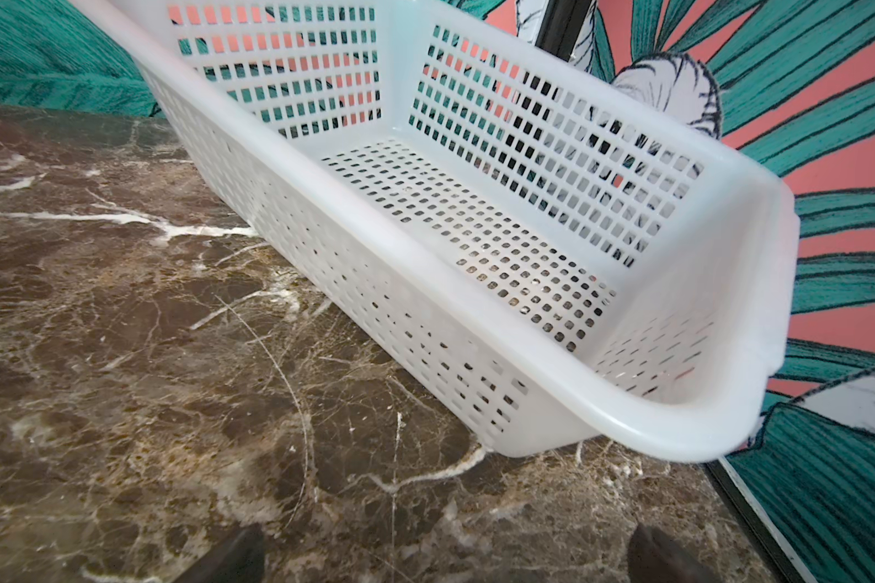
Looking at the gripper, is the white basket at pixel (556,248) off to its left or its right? right
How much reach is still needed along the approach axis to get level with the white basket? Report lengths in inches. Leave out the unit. 9.9
